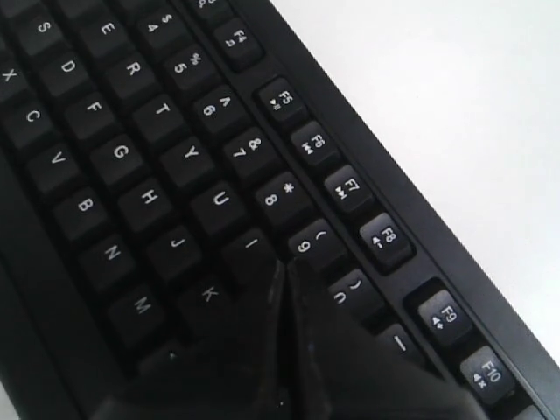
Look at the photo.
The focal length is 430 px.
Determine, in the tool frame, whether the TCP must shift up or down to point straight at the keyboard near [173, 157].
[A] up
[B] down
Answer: A
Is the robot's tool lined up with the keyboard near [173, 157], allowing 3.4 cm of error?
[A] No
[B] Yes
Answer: A
